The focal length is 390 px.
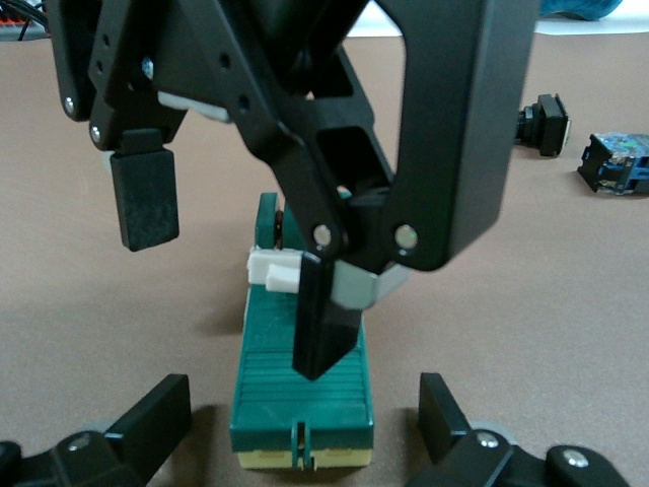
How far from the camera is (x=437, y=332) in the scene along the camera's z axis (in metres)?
0.18

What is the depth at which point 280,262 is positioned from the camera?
13.2cm

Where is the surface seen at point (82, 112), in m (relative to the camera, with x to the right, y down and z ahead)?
(-0.087, -0.048, 0.139)

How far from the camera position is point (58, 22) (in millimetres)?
129

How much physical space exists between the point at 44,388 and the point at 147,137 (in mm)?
108

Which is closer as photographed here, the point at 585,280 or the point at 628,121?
the point at 585,280

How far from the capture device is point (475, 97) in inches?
2.75

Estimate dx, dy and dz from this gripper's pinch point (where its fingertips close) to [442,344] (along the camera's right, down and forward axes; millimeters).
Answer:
(61, -20, 8)

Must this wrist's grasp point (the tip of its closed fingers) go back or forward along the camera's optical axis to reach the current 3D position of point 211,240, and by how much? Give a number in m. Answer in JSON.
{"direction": "forward", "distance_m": 0.063}

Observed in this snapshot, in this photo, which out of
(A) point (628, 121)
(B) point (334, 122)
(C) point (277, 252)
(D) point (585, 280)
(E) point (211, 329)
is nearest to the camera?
(B) point (334, 122)

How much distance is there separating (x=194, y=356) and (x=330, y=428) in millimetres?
78

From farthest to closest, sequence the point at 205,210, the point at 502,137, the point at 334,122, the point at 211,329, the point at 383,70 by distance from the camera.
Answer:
the point at 383,70 → the point at 205,210 → the point at 211,329 → the point at 334,122 → the point at 502,137

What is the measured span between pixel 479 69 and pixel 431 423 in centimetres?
11.0

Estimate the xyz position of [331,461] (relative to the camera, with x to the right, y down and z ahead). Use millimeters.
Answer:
(1, 69, 126)

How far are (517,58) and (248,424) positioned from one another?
0.12 m

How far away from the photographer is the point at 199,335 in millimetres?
176

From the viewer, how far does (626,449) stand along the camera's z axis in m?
0.14

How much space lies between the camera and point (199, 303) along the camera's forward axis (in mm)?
190

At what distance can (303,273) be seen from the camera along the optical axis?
10.5 centimetres

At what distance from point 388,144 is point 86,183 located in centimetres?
23.1

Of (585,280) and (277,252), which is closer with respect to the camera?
(277,252)

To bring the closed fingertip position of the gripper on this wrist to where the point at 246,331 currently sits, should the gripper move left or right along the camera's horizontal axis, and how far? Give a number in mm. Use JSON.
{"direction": "left", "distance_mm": 18}

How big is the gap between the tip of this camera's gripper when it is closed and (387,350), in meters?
0.04

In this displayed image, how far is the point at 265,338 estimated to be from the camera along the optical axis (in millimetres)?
136

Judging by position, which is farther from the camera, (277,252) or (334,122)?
(277,252)

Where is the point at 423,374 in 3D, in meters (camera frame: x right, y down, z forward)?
(0.036, 0.047, 0.145)

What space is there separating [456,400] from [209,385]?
3.85 inches
